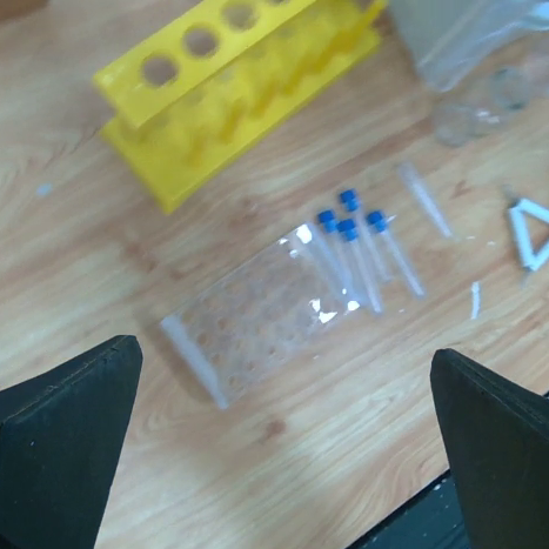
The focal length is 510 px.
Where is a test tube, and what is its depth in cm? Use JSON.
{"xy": [377, 222], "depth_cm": 41.9}
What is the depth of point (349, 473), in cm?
41.1
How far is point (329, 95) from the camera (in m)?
0.424
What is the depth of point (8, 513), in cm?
8.1
